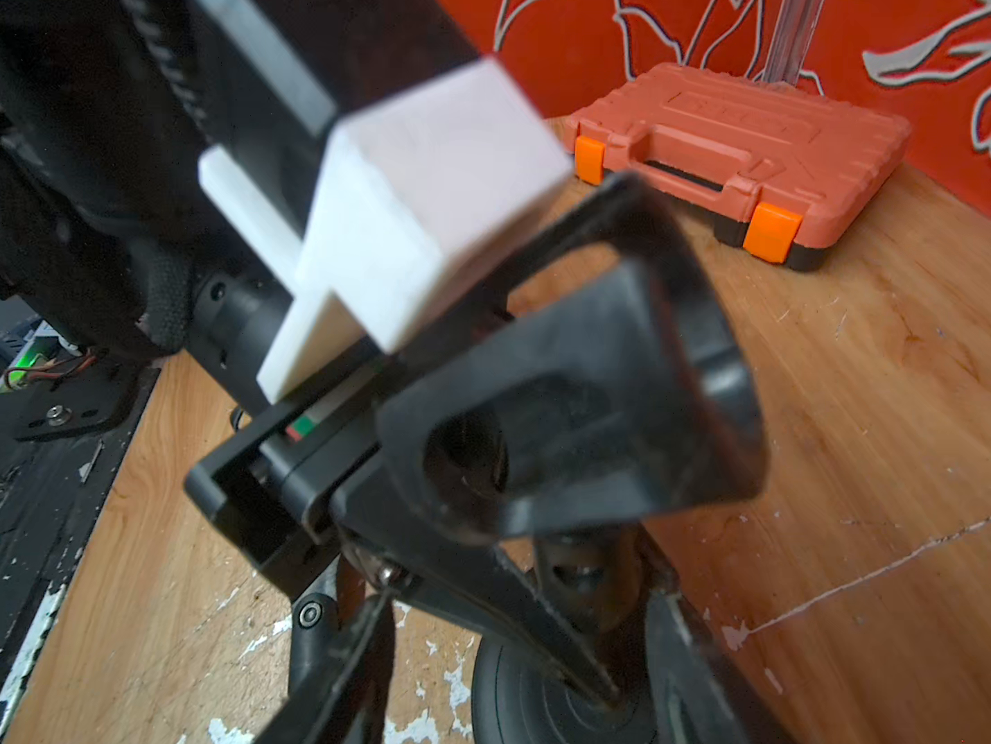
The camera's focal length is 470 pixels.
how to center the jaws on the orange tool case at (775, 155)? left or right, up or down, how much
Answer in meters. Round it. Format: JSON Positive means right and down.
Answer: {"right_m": 0.21, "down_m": -0.05}
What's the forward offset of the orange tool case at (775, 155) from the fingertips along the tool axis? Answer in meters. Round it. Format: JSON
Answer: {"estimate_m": 0.37}
